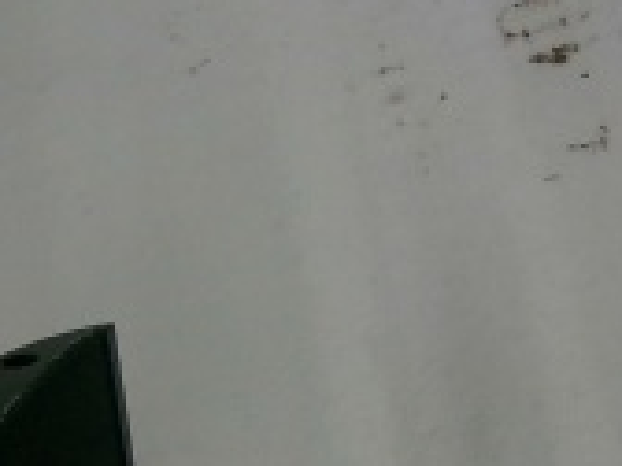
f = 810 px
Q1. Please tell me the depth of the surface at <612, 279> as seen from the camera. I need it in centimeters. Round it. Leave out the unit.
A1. 23

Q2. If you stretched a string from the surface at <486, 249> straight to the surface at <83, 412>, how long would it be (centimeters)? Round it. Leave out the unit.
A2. 17

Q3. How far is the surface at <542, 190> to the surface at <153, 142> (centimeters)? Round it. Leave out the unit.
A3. 13

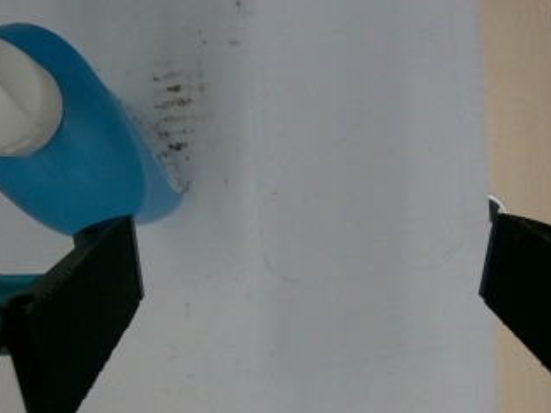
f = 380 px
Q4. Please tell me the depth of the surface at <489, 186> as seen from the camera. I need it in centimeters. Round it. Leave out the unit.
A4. 35

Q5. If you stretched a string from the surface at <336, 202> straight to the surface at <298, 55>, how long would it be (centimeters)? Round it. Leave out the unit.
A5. 12

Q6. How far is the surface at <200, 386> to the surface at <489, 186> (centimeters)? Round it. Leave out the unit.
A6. 31

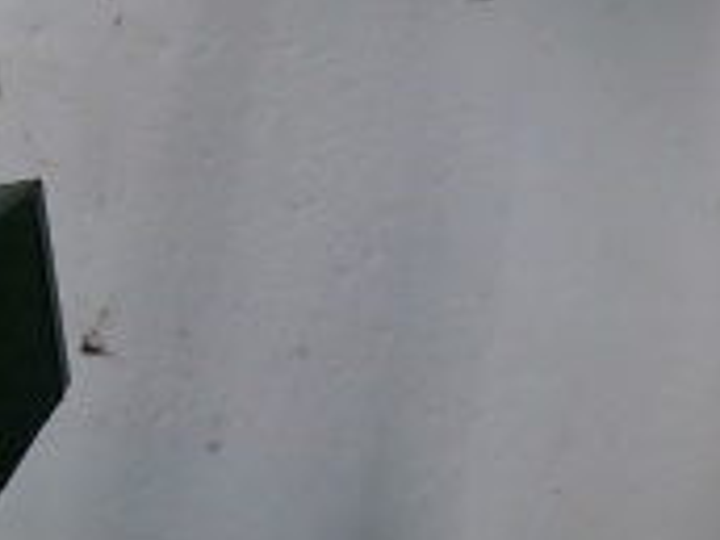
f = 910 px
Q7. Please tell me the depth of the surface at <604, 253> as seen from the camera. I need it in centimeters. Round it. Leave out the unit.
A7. 25

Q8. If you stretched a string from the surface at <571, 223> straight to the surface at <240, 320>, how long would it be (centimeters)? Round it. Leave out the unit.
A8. 9

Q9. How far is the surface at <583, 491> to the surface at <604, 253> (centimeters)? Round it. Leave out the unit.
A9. 6

